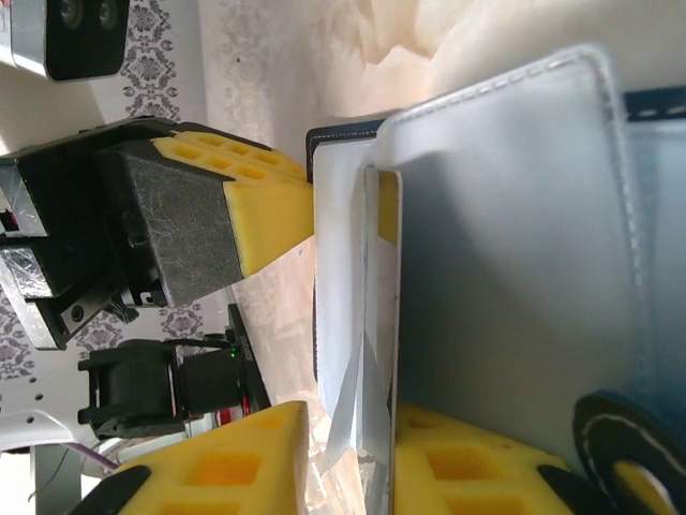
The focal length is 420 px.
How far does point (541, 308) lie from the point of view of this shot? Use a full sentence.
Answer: The z-distance from the camera to point (541, 308) is 7.1 centimetres.
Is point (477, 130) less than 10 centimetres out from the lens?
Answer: Yes
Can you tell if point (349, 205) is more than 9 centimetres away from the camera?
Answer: Yes
